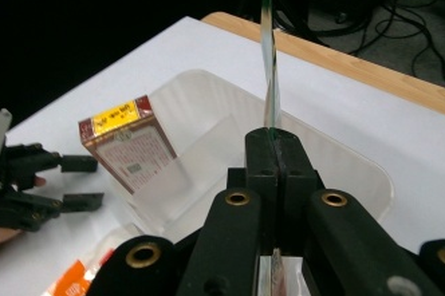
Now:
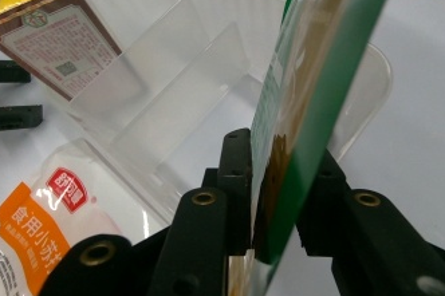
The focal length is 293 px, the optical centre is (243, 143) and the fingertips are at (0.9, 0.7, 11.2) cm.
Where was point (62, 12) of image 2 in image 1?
[141, 131]
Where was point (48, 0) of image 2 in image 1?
[135, 124]
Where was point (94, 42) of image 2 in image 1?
[158, 149]
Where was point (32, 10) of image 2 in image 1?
[123, 130]
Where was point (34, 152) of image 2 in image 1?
[90, 232]
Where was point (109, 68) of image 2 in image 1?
[165, 169]
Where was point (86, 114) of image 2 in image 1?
[141, 203]
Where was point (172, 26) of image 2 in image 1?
[217, 136]
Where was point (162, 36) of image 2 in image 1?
[209, 144]
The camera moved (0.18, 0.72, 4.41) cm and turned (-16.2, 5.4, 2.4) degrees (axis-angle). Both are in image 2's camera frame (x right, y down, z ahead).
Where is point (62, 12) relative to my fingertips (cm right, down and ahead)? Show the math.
In image 1: (141, 131)
Lens distortion: small
Corrected for the turn = (141, 131) rotated by (16.2, -5.4, -2.4) degrees = (100, 48)
Parallax in x = 100 - 62 = 38 px
Pixels from centre = 100 - 243 = -143 px
Depth = (focal length * move right - pixels from centre * move ahead) / parallax = (293 * 0.18 - (-143) * 4.41) / 38 = (52.74 - (-630.63)) / 38 = 683.37 / 38 = 18.0 cm
Right of the camera ≈ -11.3 cm
Down from the camera ≈ -8.1 cm
Offset = (right, down, depth) - fingertips = (-11.3, -8.1, 18.0) - (0.9, 0.7, 11.2) = (-12.2, -8.8, 6.8) cm
Between the fingers? no
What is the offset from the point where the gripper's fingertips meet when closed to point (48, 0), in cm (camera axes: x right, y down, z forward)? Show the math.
In image 1: (135, 124)
Lens distortion: small
Corrected for the turn = (135, 124) rotated by (16.2, -5.4, -2.4) degrees = (92, 40)
Parallax in x = 92 - 48 = 44 px
Pixels from centre = 92 - 243 = -151 px
Depth = (focal length * move right - pixels from centre * move ahead) / parallax = (293 * 0.18 - (-151) * 4.41) / 44 = (52.74 - (-665.91)) / 44 = 718.65 / 44 = 16.3 cm
Right of the camera ≈ -11.0 cm
Down from the camera ≈ -8.0 cm
Offset = (right, down, depth) - fingertips = (-11.0, -8.0, 16.3) - (0.9, 0.7, 11.2) = (-11.9, -8.7, 5.1) cm
Between the fingers? no
